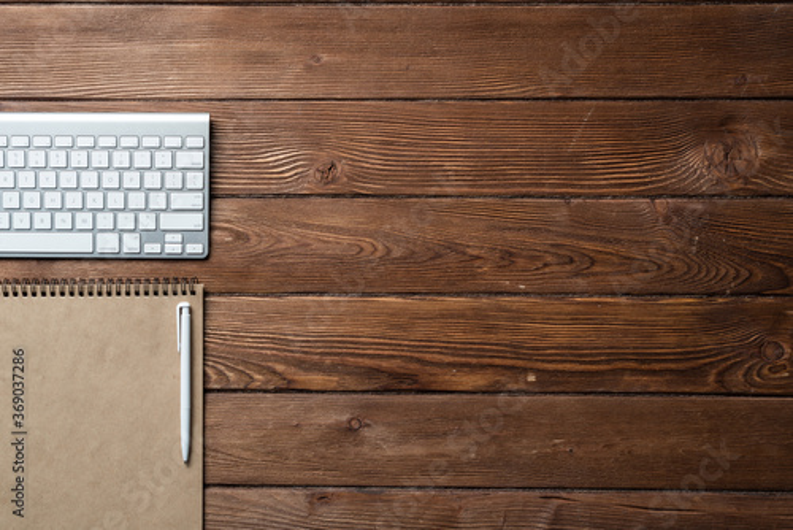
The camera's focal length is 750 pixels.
Quick question, how long is the silver pen? Answer in a sentence. -> End to end, the silver pen spans about 14.2 cm.
distance camera the silver pen
Answer in a sentence. -> The distance from the camera to the silver pen is 67.0 cm.
